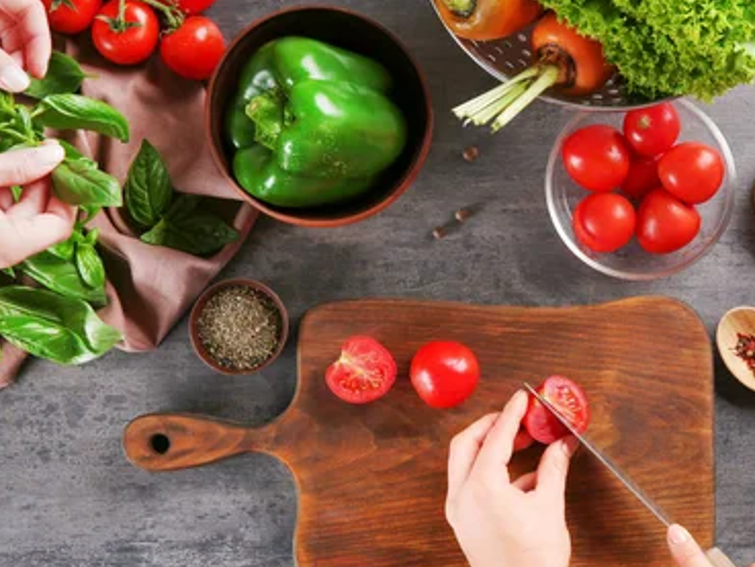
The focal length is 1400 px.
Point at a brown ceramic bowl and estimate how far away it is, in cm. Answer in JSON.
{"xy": [350, 41], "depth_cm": 90.9}
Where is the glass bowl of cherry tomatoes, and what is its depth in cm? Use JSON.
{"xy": [641, 189], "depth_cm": 93.8}
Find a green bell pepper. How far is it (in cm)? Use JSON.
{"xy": [312, 123], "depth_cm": 82.8}
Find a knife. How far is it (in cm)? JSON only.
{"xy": [647, 500], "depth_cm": 91.4}
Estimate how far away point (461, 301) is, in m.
0.951
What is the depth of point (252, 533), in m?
0.954
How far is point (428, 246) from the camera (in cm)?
95.6
